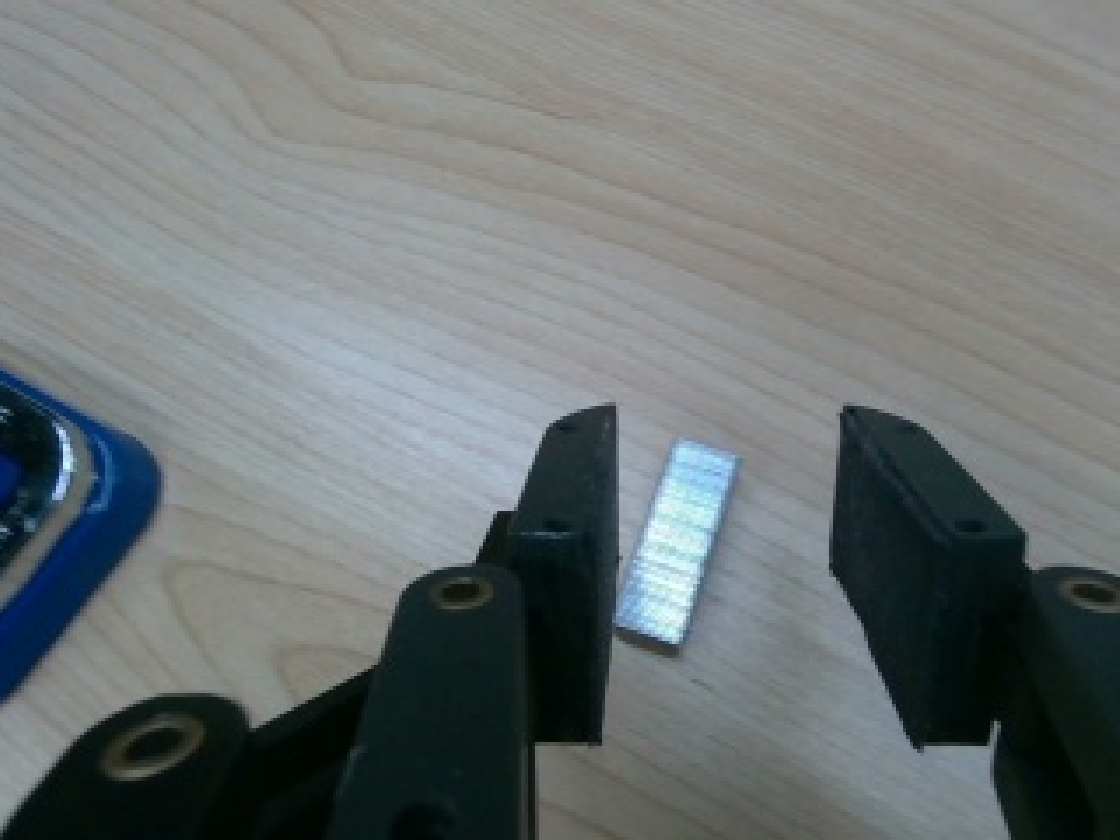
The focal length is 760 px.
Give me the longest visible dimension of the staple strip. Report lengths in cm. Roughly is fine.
4 cm
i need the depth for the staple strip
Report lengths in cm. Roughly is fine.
13 cm
